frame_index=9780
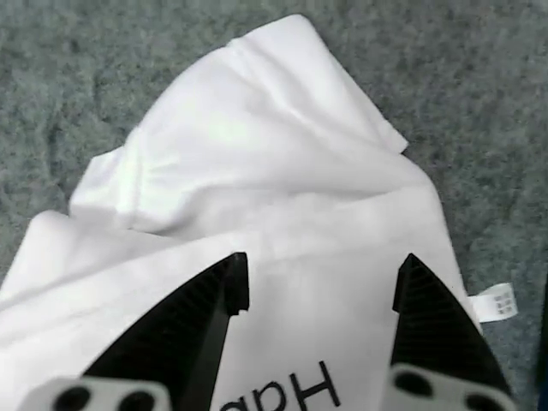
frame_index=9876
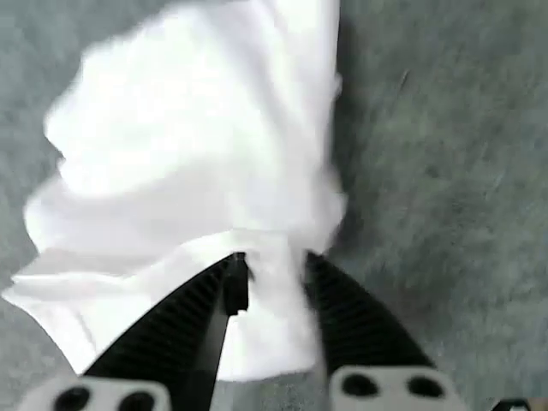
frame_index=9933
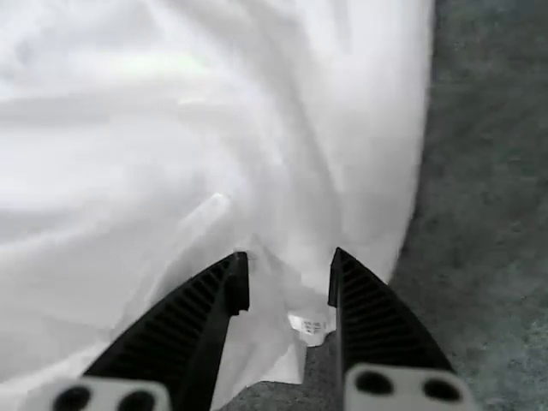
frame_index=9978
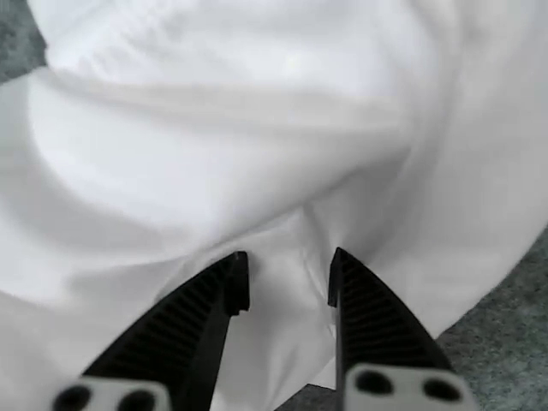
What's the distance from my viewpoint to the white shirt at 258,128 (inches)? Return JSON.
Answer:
{"estimate_in": 5.0}
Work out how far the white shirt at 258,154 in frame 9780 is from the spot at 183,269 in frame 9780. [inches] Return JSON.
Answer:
{"estimate_in": 2.4}
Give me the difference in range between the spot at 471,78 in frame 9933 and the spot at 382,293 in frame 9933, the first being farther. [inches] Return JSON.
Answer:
{"estimate_in": 1.5}
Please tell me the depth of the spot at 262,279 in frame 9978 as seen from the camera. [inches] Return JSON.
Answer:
{"estimate_in": 5.9}
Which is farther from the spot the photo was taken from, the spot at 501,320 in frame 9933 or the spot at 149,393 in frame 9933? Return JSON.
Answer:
{"estimate": "spot at 501,320 in frame 9933"}
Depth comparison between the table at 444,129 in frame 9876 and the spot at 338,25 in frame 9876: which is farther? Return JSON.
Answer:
{"estimate": "table at 444,129 in frame 9876"}
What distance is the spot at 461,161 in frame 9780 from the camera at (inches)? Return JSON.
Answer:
{"estimate_in": 7.4}
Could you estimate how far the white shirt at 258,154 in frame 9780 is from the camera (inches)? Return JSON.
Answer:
{"estimate_in": 6.8}
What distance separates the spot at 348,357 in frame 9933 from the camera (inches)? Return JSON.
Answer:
{"estimate_in": 3.2}
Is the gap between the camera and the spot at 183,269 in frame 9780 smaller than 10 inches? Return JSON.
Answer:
{"estimate": true}
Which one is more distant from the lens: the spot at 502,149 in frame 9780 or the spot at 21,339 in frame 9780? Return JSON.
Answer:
{"estimate": "spot at 502,149 in frame 9780"}
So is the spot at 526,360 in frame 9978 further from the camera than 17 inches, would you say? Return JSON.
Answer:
{"estimate": false}
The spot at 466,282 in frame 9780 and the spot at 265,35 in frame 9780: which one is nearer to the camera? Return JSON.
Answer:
{"estimate": "spot at 265,35 in frame 9780"}
